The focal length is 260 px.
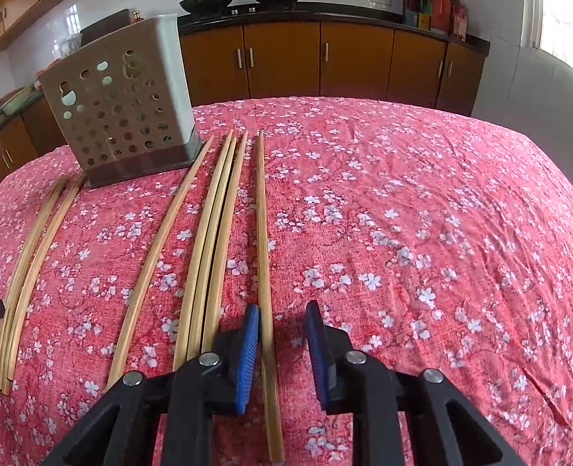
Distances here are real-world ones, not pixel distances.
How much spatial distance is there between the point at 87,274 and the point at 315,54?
4.508 feet

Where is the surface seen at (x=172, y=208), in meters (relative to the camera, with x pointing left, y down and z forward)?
(0.085, -0.019, 0.178)

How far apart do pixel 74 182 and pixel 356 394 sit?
345 mm

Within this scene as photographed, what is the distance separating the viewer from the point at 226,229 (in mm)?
163

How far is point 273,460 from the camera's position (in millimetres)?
78

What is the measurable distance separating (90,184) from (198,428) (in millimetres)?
279

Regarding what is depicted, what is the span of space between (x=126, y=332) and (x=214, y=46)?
1331 millimetres

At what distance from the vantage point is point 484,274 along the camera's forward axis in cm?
13.8

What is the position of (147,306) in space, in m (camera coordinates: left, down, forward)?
(0.082, 0.043, 0.131)

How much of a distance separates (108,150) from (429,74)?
168.4cm

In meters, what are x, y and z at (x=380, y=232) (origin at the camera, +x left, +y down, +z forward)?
(-0.063, -0.001, 0.164)

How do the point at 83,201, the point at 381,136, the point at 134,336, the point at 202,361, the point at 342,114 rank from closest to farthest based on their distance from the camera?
the point at 202,361 → the point at 134,336 → the point at 83,201 → the point at 381,136 → the point at 342,114

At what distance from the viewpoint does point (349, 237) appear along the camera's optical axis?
0.532ft

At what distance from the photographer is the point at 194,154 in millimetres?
226

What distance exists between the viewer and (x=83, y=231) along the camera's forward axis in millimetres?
174

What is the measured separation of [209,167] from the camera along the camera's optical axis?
22.0 centimetres

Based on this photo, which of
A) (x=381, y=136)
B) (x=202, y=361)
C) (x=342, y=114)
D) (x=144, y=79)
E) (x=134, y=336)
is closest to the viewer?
(x=202, y=361)

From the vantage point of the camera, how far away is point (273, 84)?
3.922ft

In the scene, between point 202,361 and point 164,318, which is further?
point 164,318

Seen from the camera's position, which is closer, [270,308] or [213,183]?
[270,308]

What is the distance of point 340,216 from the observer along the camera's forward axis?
175 millimetres

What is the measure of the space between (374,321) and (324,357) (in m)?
0.06
